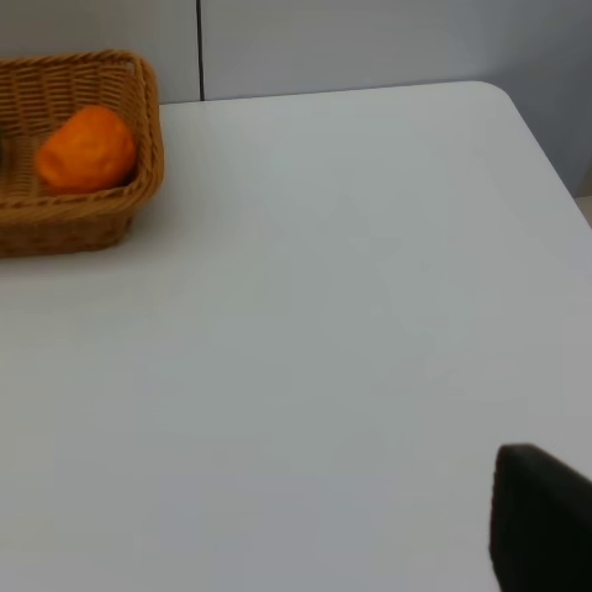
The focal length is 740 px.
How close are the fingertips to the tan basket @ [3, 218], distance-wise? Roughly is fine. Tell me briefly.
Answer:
Something like 40 cm.
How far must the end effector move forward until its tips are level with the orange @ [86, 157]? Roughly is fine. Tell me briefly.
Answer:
Around 41 cm forward.
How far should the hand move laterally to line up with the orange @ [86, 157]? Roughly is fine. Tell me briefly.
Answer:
Should be 9 cm to the left.
